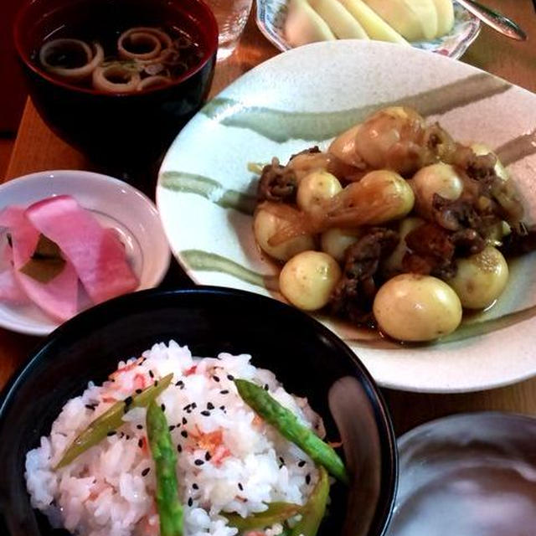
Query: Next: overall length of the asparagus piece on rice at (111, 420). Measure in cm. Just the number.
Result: 5.1
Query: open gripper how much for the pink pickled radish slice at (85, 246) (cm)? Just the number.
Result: 2.0
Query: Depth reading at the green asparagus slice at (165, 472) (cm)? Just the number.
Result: 37.3
